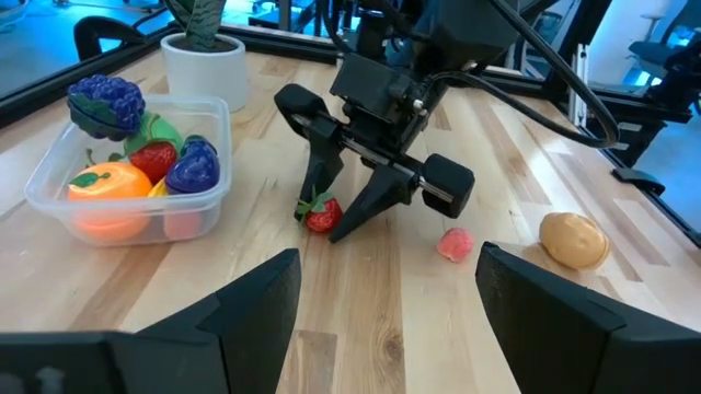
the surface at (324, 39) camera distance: 28.8 inches
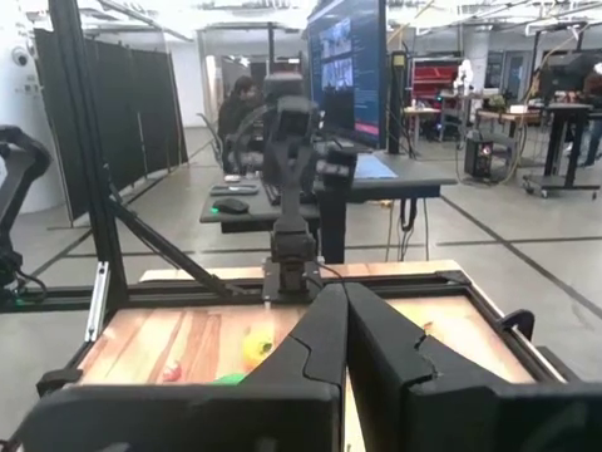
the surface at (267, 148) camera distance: 21.6 inches
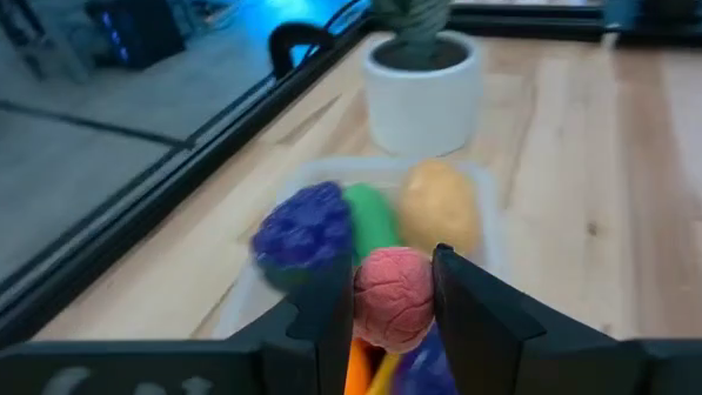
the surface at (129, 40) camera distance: 106.5 inches
